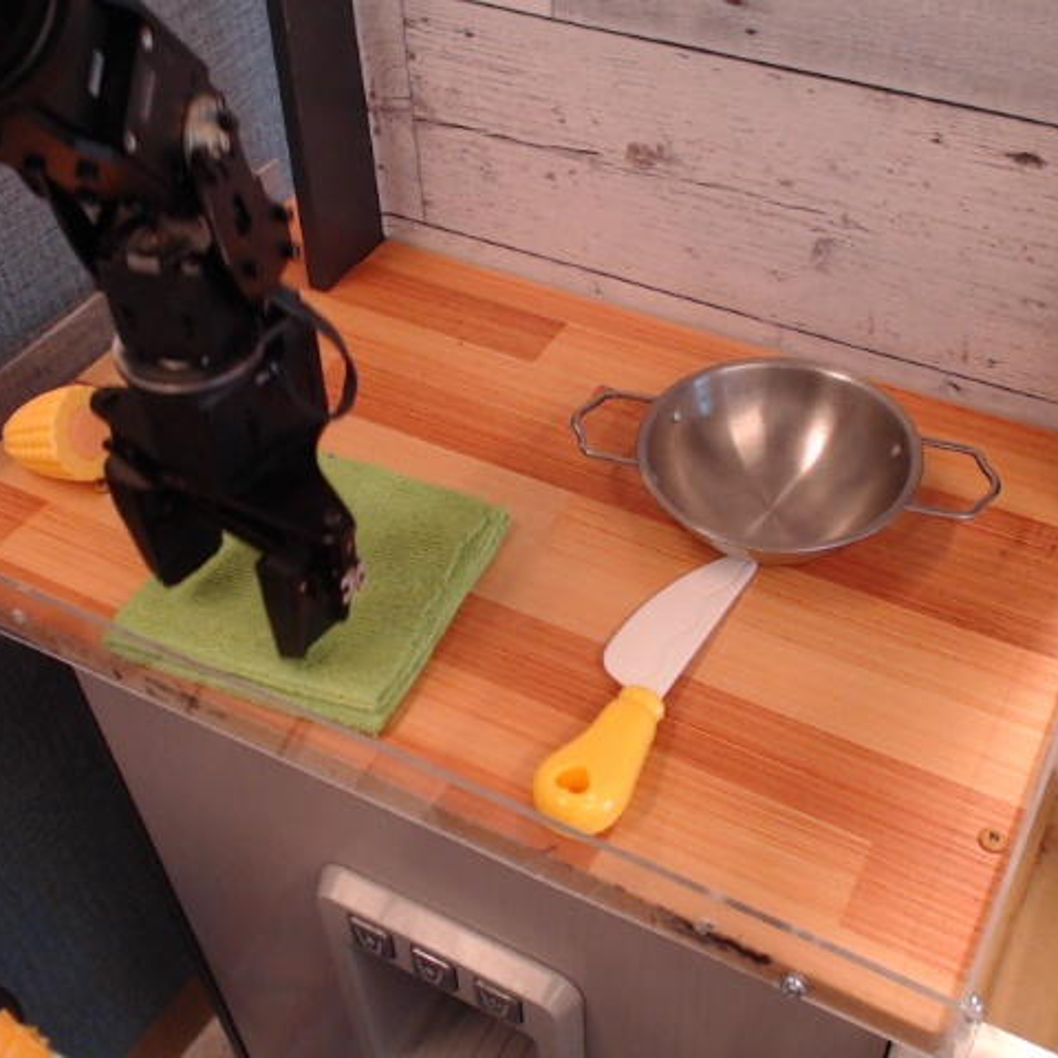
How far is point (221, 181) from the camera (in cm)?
32.5
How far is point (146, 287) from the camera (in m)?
0.34
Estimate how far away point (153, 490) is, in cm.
42.6
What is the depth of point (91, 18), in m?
0.25
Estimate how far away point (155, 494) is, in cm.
42.7
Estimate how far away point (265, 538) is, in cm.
40.7
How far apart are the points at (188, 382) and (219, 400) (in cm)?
1.5
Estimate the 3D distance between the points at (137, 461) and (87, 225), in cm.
9.5
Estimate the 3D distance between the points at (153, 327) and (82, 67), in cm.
9.2
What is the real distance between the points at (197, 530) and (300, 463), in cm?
7.2
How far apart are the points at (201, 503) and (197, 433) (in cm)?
4.6
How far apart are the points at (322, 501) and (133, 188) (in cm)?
11.1
